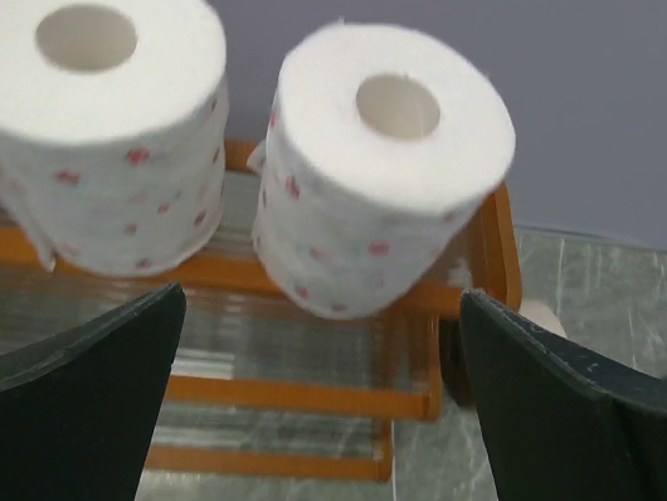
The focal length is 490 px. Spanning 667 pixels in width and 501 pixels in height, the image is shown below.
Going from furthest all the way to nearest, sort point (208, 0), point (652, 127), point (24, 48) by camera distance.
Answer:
1. point (652, 127)
2. point (208, 0)
3. point (24, 48)

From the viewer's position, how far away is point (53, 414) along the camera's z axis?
0.085 metres

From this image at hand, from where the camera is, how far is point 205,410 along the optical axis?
0.523m

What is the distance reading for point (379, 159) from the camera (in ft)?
0.635

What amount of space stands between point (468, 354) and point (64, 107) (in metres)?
0.162

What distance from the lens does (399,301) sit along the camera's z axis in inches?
11.79

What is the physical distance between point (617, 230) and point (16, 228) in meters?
0.742

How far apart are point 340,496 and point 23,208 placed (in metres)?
0.425

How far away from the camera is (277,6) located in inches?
16.08

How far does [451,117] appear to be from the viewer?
21.2cm

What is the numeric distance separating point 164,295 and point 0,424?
0.066 m

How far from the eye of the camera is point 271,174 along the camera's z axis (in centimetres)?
22.8

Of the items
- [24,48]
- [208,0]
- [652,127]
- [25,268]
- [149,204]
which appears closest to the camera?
[24,48]

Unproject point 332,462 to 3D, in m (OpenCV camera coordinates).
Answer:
(0.000, 0.214, 0.501)

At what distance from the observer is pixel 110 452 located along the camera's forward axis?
0.105 m

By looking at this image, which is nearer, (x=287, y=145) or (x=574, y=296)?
(x=287, y=145)

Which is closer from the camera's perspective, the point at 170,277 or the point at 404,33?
the point at 404,33

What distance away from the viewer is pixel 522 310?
1.796 feet

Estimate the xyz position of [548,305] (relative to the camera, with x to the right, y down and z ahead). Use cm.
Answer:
(29.4, 7.5, 67.1)

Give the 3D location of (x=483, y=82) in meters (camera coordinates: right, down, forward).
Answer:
(0.070, -0.078, 0.226)

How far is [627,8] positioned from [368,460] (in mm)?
478

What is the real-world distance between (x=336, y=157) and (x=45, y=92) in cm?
10.9

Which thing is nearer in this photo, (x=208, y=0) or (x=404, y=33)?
(x=404, y=33)
